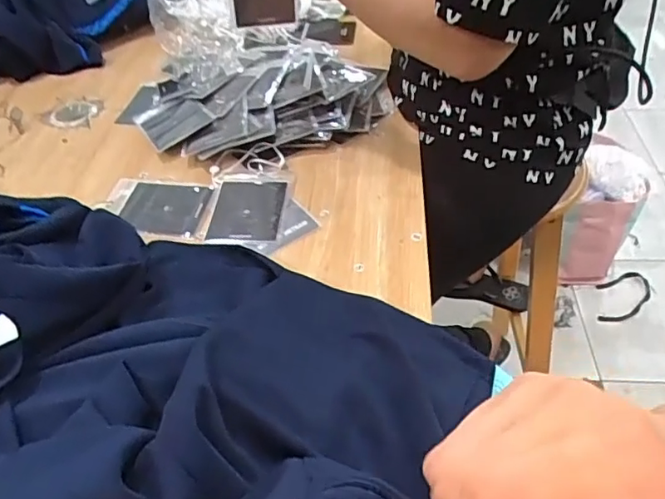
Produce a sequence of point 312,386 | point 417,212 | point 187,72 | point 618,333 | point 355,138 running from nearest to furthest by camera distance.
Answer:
point 312,386
point 417,212
point 355,138
point 187,72
point 618,333

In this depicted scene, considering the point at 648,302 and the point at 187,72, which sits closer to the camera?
the point at 187,72

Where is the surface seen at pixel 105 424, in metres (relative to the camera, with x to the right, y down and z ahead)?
(-0.130, 0.100, 0.319)

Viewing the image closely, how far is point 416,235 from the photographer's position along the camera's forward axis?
598 millimetres

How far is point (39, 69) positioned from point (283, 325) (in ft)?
2.319

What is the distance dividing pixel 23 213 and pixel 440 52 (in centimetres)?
44.9

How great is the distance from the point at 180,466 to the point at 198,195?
0.412 meters

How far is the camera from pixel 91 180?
0.712 m

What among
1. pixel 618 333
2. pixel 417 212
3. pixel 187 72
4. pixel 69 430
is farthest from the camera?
pixel 618 333

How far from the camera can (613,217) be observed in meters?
1.385

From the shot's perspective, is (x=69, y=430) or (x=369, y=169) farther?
(x=369, y=169)

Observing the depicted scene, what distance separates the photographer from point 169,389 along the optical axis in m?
0.364

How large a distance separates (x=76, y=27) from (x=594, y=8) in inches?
31.62

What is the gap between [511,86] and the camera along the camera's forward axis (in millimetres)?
611

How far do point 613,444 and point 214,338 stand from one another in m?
0.306

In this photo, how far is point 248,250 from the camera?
577mm

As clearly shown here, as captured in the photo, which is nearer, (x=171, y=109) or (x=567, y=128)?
(x=567, y=128)

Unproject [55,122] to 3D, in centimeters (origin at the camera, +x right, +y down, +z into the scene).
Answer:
(-39.8, -18.2, 79.9)

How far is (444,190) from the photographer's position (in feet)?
2.208

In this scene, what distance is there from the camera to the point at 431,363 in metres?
0.471

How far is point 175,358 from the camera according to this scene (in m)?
0.403

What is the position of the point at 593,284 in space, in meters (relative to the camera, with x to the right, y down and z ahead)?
(0.709, 0.094, 1.515)

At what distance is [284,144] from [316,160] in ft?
0.155
